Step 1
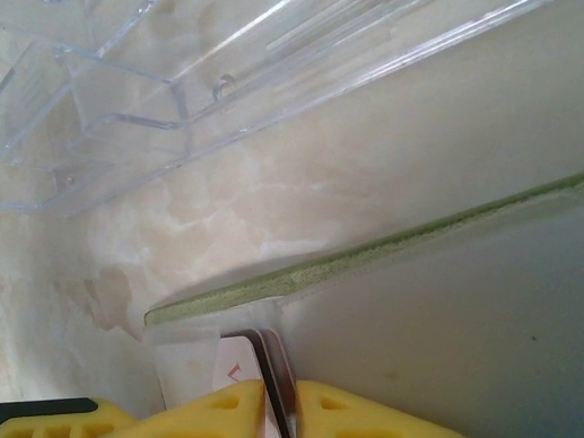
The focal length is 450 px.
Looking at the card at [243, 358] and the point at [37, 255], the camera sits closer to the card at [243, 358].
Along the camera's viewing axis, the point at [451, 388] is 8.0 centimeters out.
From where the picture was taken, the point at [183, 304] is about 13.3 centimeters away.
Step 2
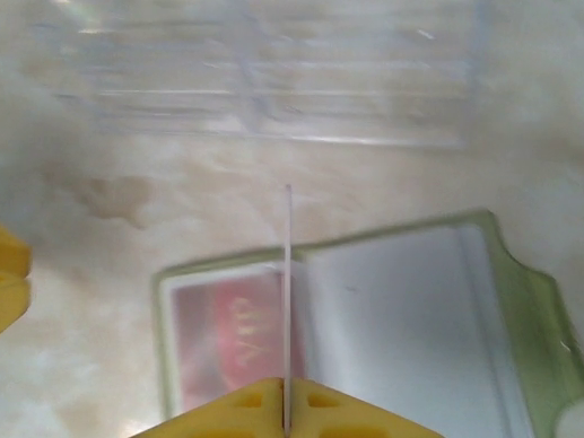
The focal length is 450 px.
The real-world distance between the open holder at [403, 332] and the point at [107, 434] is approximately 15.2 centimeters.
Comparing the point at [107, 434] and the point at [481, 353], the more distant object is the point at [107, 434].
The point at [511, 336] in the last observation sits 17.6 centimeters from the camera.
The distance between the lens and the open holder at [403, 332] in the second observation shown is 18.7 centimeters.
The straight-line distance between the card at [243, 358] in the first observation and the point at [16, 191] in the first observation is 18.9 centimeters.
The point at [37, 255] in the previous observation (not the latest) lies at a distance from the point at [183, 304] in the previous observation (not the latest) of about 12.8 centimeters.
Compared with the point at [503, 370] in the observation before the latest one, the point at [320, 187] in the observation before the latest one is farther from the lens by 2.2 centimeters.
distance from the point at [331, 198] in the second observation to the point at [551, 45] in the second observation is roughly 11.5 centimeters
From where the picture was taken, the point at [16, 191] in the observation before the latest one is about 22.9 centimeters away.
